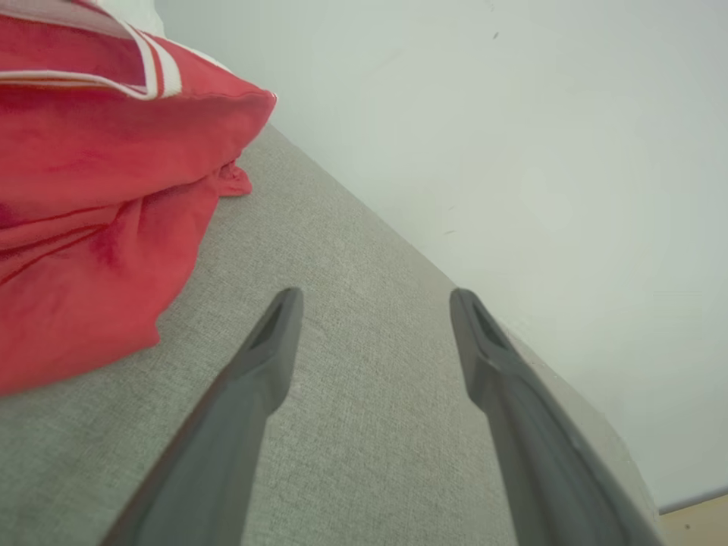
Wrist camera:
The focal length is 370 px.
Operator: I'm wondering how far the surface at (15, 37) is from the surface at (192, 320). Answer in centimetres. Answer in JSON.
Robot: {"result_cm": 13}
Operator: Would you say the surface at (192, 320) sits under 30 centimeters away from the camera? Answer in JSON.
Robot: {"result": true}
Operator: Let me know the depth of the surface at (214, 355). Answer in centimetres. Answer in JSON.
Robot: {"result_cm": 18}
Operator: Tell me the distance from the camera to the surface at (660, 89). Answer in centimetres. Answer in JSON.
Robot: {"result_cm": 52}
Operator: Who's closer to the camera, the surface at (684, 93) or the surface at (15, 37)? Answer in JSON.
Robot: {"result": "surface at (15, 37)"}
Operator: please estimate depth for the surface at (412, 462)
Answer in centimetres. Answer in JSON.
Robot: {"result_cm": 22}
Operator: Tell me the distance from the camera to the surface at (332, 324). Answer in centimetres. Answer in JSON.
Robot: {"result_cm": 25}
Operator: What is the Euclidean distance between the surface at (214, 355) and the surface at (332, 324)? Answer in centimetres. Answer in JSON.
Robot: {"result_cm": 9}
